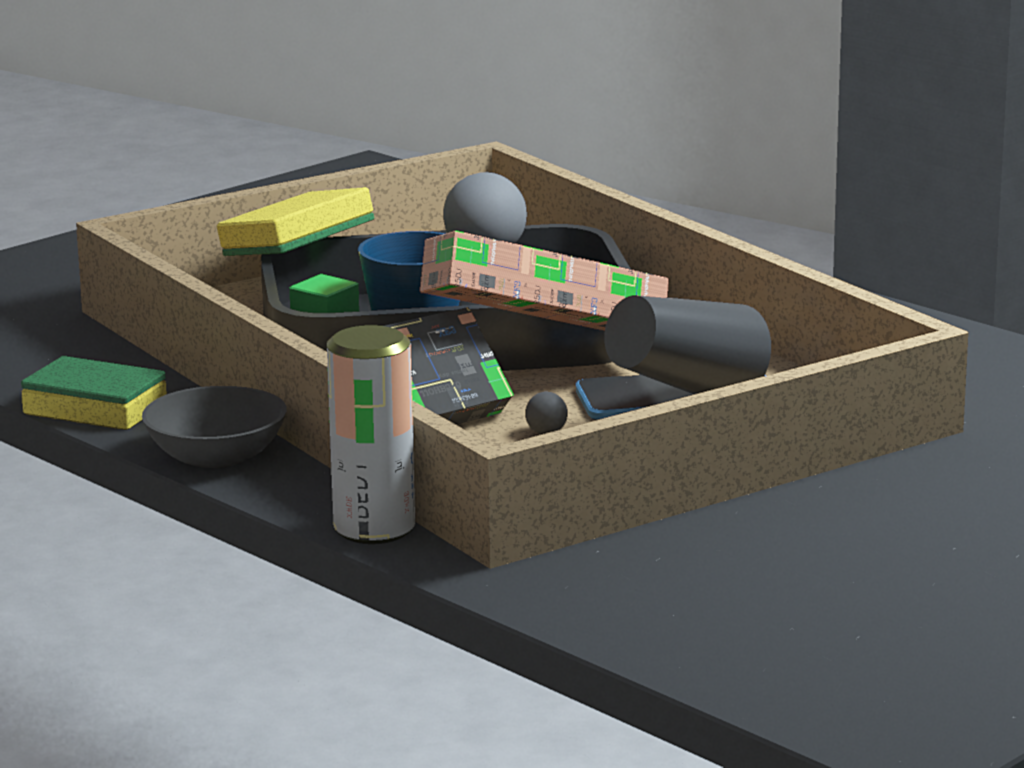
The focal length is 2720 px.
Input: Looking at this photo, what's the depth of the bowl at <214, 424>?
Output: 193 centimetres
Input: What's the distance from my viewpoint to the sponge at <92, 392>?
Output: 194 centimetres
Input: Which is farther away in this picture, the point at <170, 655> or the box at <530, 279>?
Output: the point at <170, 655>
Input: Tell me the distance from the camera to the point at <167, 217>.
Output: 219 centimetres
Input: From the camera, how far is the point at <155, 240>?
Output: 219 centimetres
Input: How far is the point at <519, 563> from where the picture was taken?
Output: 172 centimetres
Input: depth from camera for the point at <610, 164>
Output: 496 centimetres
Input: I'd like to know the distance between the bowl at <214, 424> and the sponge at <92, 392>.
Output: 9 centimetres
